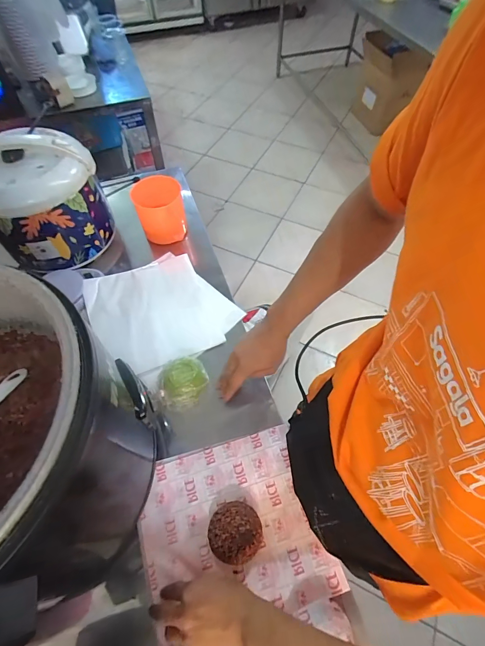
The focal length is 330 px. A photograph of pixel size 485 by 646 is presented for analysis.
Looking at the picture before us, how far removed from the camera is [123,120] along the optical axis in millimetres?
1807

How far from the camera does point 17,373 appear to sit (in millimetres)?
546

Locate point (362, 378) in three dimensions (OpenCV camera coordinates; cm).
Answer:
(14.2, 6.5, 39.4)

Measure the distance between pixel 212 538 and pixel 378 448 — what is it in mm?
292

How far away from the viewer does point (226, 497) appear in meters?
0.543

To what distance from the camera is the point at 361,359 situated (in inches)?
16.18

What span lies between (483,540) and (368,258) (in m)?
0.360

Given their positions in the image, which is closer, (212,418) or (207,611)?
(207,611)

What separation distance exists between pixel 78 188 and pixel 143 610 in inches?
36.07

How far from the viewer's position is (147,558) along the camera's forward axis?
49.5cm

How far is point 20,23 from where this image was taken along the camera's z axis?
1.209m

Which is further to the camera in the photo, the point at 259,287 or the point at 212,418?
the point at 259,287

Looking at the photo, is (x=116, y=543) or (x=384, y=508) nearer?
(x=384, y=508)

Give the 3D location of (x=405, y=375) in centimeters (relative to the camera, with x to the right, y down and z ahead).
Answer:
(15.1, 4.9, 30.8)

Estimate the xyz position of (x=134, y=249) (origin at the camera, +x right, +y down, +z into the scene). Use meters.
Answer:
(-0.314, -0.214, 0.965)

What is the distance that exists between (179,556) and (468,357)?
0.493 metres

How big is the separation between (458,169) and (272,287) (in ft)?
5.455

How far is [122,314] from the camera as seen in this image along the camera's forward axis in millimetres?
738

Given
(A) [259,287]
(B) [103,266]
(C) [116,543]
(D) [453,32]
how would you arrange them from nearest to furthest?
(D) [453,32], (C) [116,543], (B) [103,266], (A) [259,287]

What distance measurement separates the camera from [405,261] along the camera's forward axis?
29.5 centimetres

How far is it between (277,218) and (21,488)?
2.039m

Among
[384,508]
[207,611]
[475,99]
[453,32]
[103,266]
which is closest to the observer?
[475,99]

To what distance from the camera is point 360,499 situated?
368 mm
